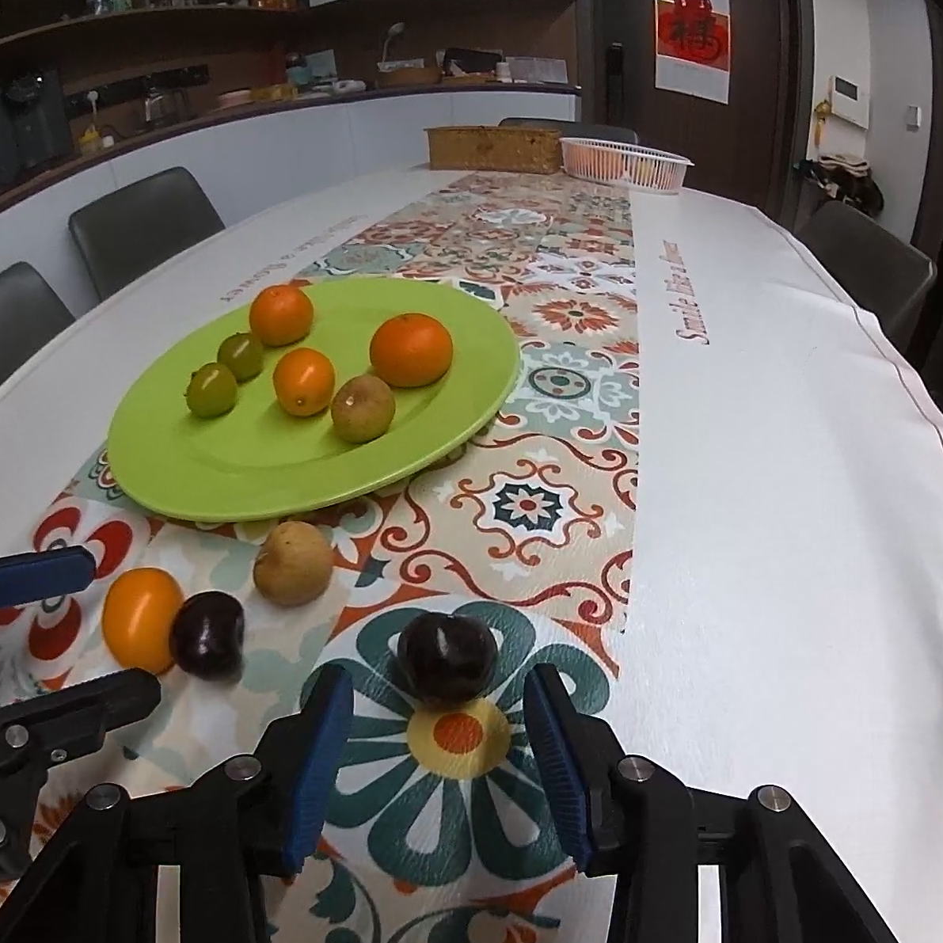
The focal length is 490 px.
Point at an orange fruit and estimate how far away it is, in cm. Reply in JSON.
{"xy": [141, 617], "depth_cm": 13.6}
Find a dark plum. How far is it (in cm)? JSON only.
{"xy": [207, 634], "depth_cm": 13.2}
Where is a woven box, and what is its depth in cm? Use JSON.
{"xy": [490, 149], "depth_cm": 71.0}
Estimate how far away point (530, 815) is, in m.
0.116
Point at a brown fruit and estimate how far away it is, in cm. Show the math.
Pixel: (293, 563)
Endpoints: (278, 606), (312, 525)
Apparent size = √((312 − 278)² + (606 − 525)²) = 88 px
True size ≈ 2.9 cm
Depth = focal length × true size ÷ apparent size = 490 × 2.9 ÷ 88 = 16.1 cm
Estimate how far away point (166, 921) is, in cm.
9.4
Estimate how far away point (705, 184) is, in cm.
149.2
